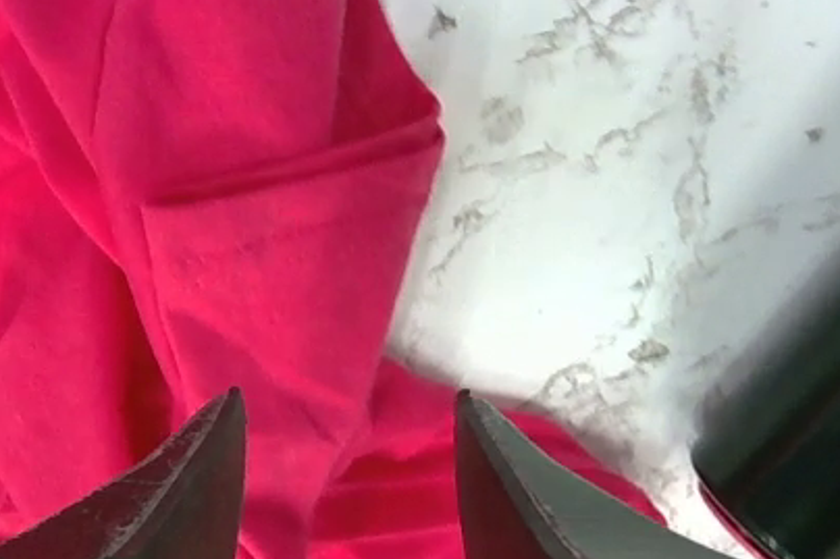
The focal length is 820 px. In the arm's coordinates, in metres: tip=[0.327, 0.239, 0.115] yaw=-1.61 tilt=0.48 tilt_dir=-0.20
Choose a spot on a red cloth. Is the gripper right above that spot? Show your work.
Red cloth: pixel (115, 175)
Where the gripper would land: (330, 301)
Gap right in the picture: about -0.046 m
Gap up in the picture: about 0.034 m
Picture right, in the arm's axes = (cos(yaw), sin(yaw)) = (cos(-1.61), sin(-1.61)) = (-0.039, -0.999)
Picture up, in the arm's axes = (-sin(yaw), cos(yaw)) = (0.999, -0.039)
Move = gap right * picture right + gap up * picture up = -0.046 * (-0.039, -0.999) + 0.034 * (0.999, -0.039) = (0.036, 0.045) m
New position = tip + move = (0.327, 0.239) + (0.036, 0.045) = (0.363, 0.284) m
Length of the move = sqrt(0.036^2 + 0.045^2) = 0.058 m
Lined up (within 0.02 m)? 0.058 >= 0.02, so no
